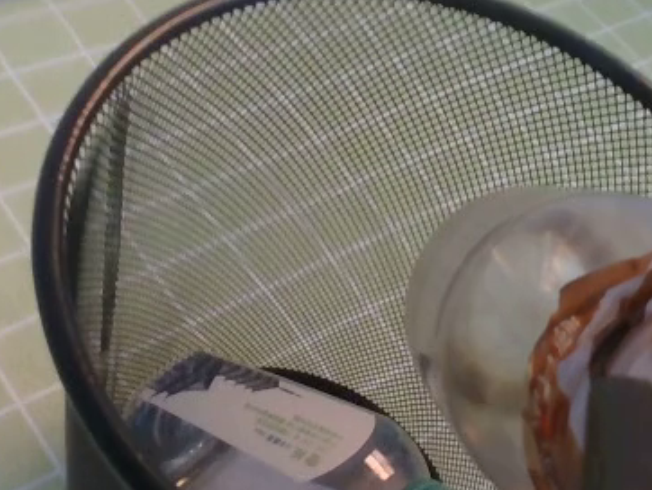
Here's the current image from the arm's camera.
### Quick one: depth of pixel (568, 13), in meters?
0.807 m

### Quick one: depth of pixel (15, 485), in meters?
0.517 m

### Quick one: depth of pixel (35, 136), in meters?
0.640 m

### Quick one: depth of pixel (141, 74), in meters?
0.352 m

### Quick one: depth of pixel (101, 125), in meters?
0.330 m

